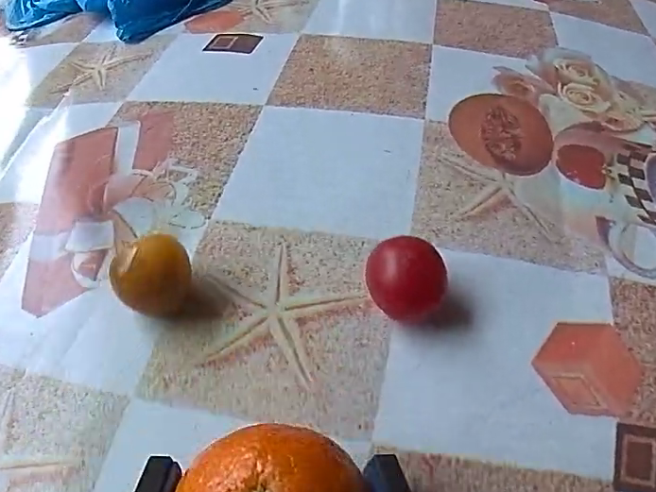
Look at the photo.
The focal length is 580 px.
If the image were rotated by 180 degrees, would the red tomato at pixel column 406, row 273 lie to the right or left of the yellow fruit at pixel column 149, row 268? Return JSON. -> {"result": "left"}
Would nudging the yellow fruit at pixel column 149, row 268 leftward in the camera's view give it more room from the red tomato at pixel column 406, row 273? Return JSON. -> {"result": "yes"}
